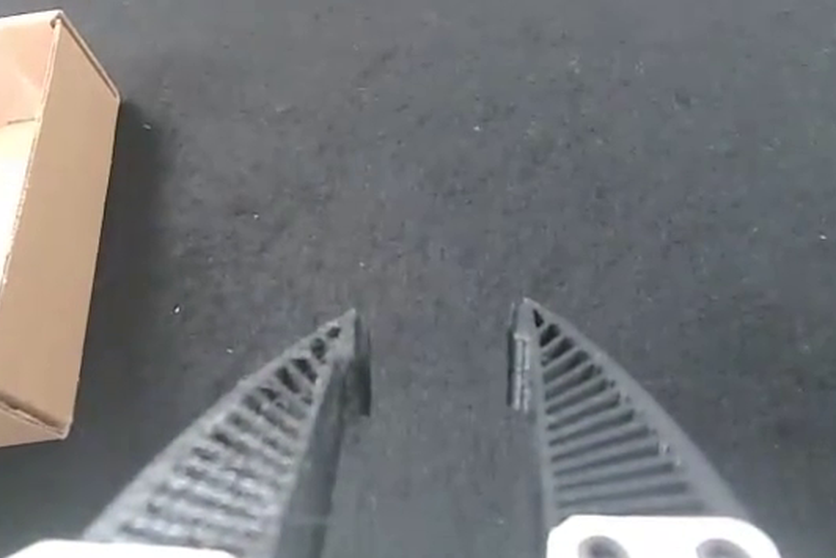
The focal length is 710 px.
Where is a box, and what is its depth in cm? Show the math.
Pixel: (38, 211)
Endpoints: (24, 14), (24, 442)
Size in the image = 442 - 14 = 428 px
True size ≈ 14.9 cm
Distance = focal length * true size / size in the image = 710 * 14.9 / 428 = 24.7 cm
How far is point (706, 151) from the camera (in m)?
0.255
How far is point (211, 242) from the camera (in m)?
0.265
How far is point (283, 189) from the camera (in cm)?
27.3
